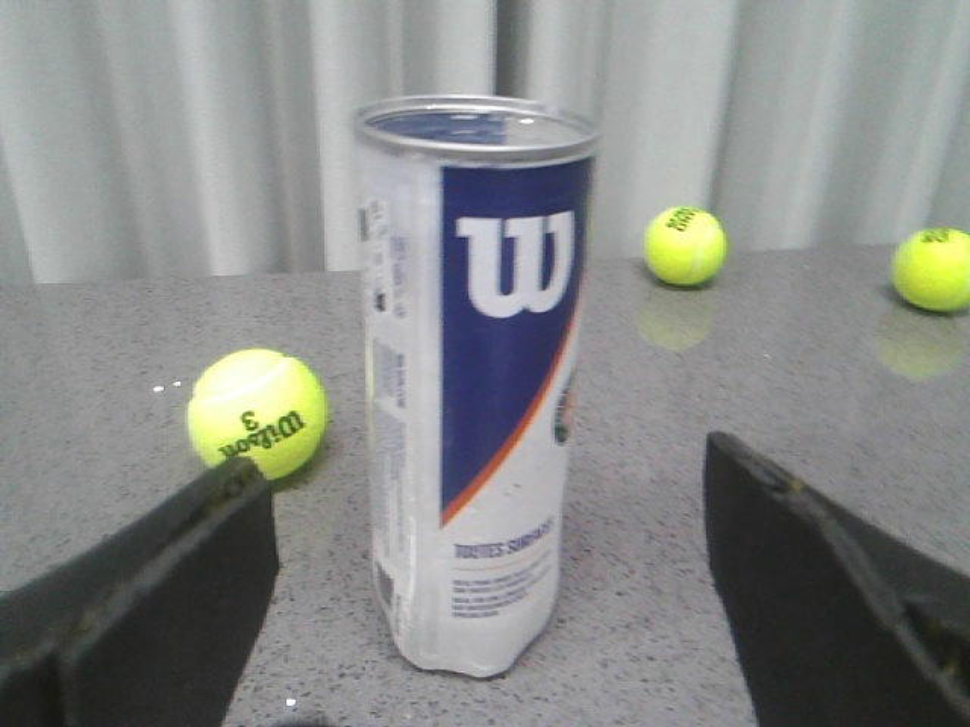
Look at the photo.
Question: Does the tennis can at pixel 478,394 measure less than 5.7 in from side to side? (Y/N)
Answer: Y

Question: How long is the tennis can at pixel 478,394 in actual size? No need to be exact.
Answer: about 8 in

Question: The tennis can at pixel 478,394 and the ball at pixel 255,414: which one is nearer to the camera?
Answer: the tennis can

